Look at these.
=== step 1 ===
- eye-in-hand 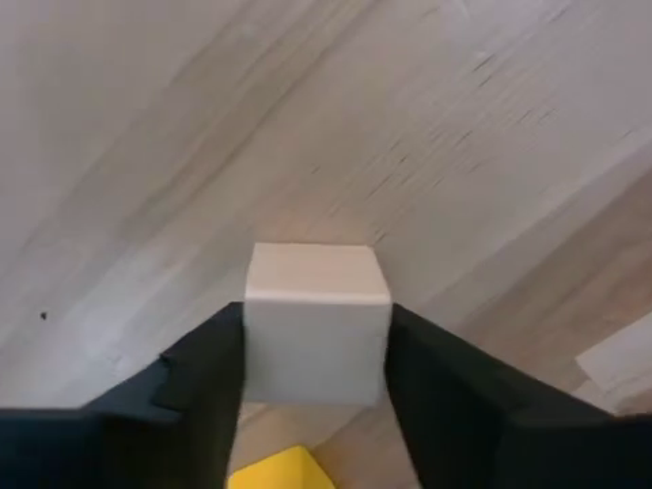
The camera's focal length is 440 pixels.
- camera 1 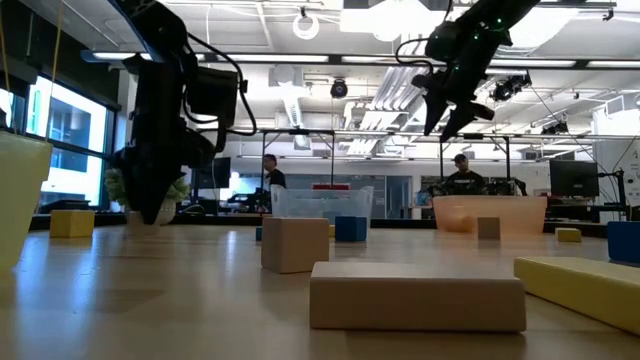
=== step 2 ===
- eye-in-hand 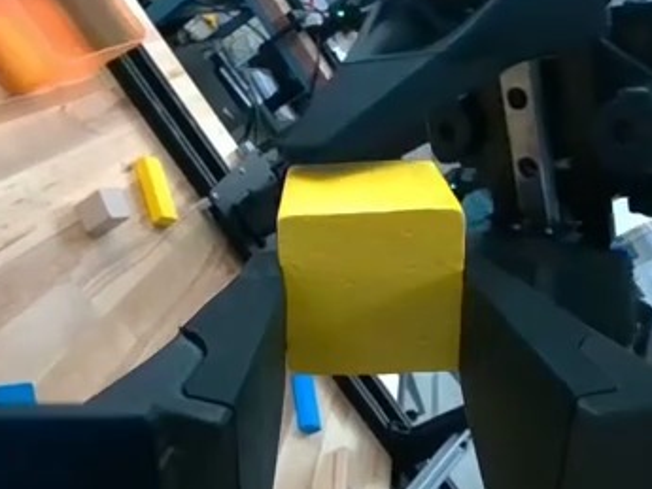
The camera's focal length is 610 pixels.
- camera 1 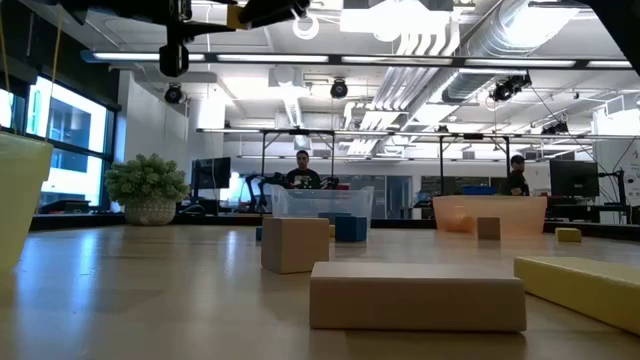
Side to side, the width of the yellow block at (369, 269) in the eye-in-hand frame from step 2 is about 29 mm.
